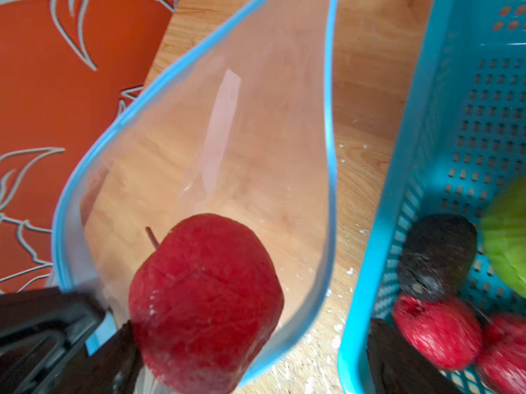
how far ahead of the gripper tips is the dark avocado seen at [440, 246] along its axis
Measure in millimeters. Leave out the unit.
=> 87
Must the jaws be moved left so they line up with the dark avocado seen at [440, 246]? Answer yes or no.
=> No.
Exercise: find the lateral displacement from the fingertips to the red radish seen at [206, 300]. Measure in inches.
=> left: 0.6
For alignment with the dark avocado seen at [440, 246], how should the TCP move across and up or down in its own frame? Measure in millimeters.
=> right: 146, down: 32
